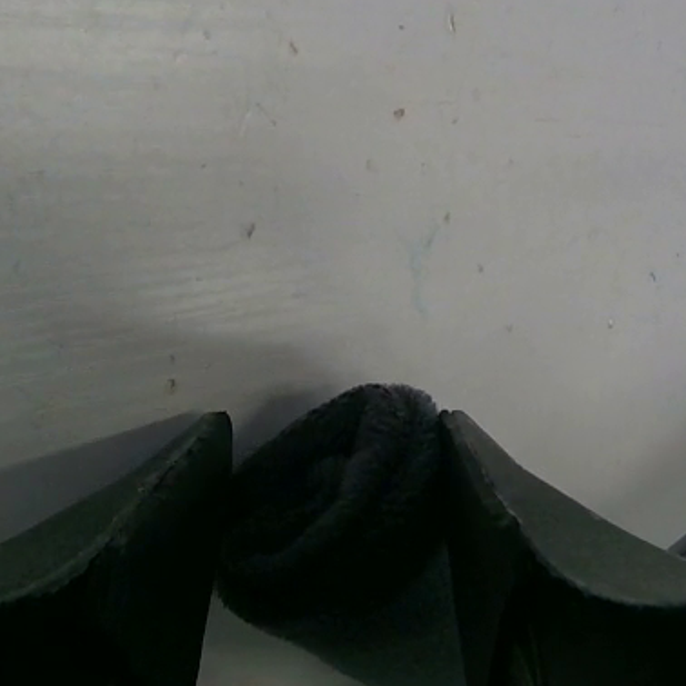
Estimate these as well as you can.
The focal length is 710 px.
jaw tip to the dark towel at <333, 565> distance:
3.0 cm
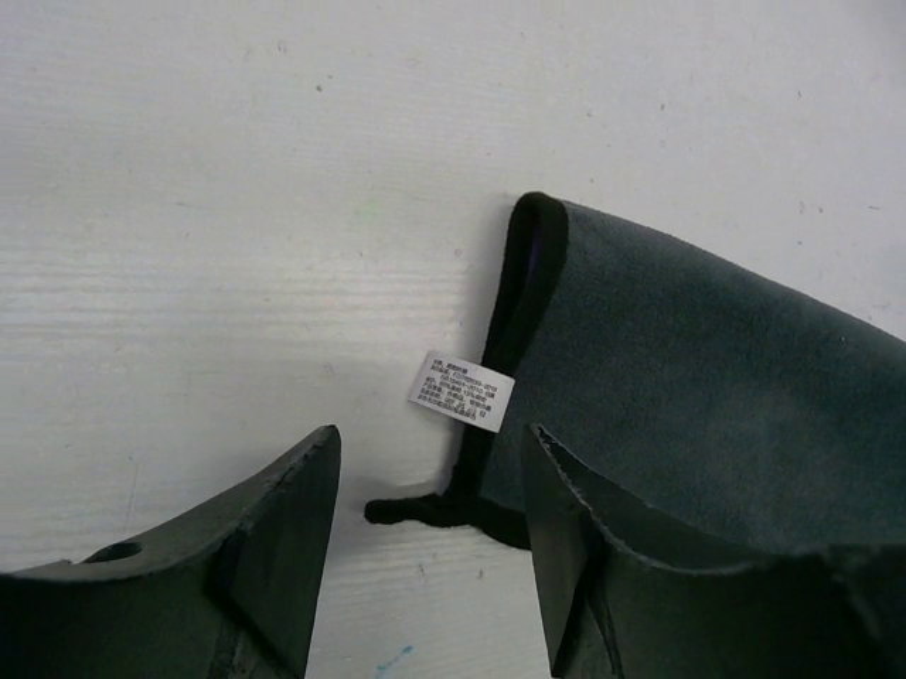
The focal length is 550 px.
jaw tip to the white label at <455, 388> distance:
5.5 cm
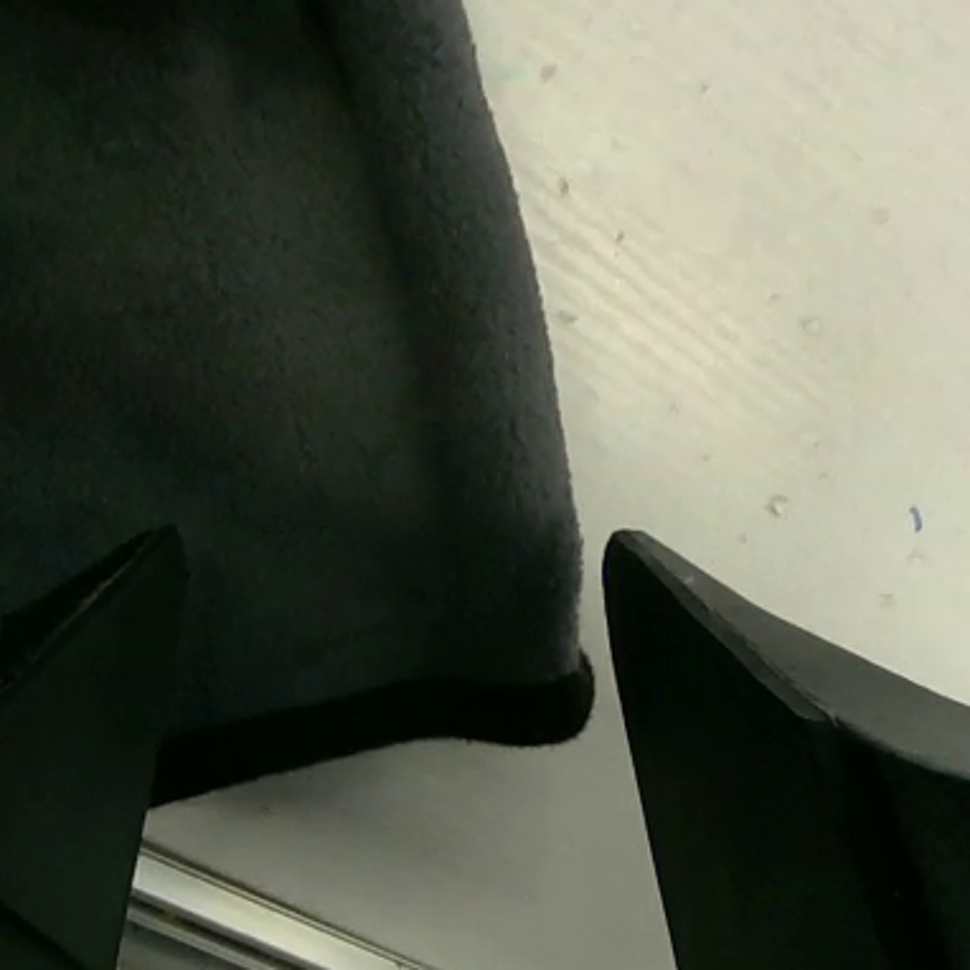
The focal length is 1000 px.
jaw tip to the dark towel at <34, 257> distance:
7.1 cm
